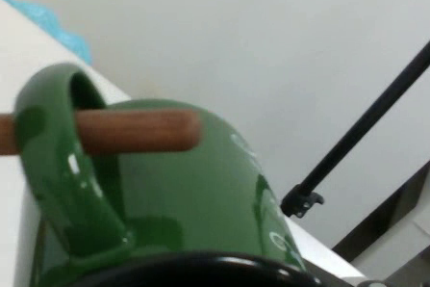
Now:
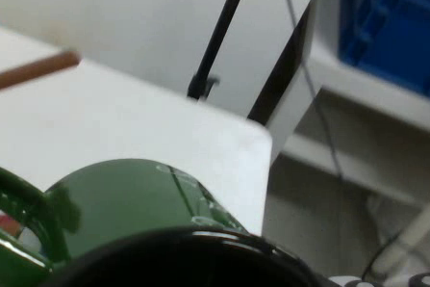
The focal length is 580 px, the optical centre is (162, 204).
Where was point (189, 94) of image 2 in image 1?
[282, 207]
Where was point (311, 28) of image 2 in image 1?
out of view
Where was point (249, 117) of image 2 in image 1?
[334, 249]
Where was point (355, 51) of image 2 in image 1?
out of view
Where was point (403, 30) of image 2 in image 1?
out of view
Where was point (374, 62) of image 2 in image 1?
out of view
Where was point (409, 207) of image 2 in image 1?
out of view
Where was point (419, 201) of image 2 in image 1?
out of view
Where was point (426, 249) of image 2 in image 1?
out of view
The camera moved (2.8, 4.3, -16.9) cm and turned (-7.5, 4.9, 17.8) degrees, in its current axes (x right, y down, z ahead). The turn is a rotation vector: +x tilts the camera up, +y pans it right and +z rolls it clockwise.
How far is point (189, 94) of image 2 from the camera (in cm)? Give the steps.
Match in image 1: (282, 207)
Lens distortion: small
Without the rotation = (282, 207) rotated by (7.5, -4.9, -17.8) degrees = (216, 103)
Parallax in x = 216 - 189 = 27 px
Pixels from centre = 216 - 162 = 54 px
Depth = (focal length × move right - pixels from centre × move ahead) / parallax = (580 × 2.8 - 54 × (-16.9)) / 27 = (1624 - (-912.6)) / 27 = 2536.6 / 27 = 93.9 cm
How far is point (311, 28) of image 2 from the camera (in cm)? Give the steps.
Match in image 1: out of view, so can't triangulate
Depth by eye ≈ 117.6 cm
